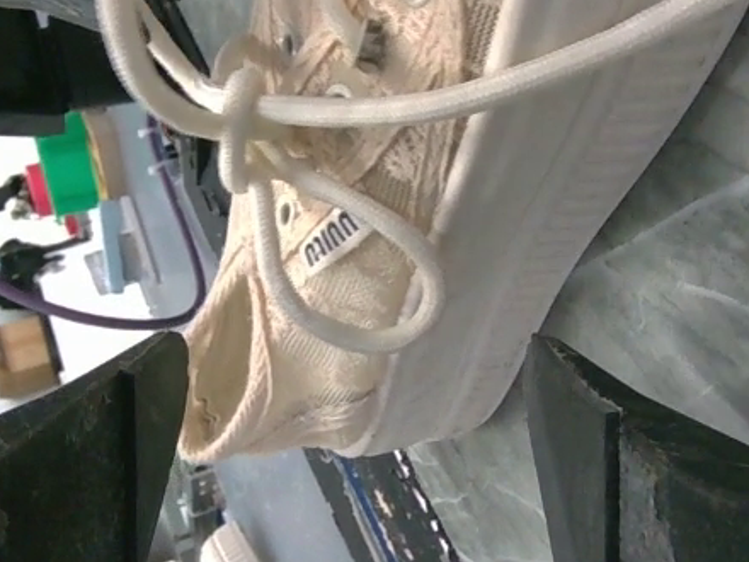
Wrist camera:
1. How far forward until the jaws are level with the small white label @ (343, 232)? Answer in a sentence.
For the fingertips to be even with the small white label @ (343, 232), the arm must advance 1.5 cm.
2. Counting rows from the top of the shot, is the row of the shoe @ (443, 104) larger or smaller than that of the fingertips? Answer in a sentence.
The row number is smaller for the shoe @ (443, 104).
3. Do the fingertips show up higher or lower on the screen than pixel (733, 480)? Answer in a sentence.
The fingertips are higher in the picture.
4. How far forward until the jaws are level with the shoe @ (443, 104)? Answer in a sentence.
For the fingertips to be even with the shoe @ (443, 104), the arm must advance 0.9 cm.
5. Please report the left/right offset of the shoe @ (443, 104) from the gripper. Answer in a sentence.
The sideways correction needed to align the end effector with the shoe @ (443, 104) is 1.5 cm right.
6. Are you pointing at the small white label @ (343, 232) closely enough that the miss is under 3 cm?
Yes
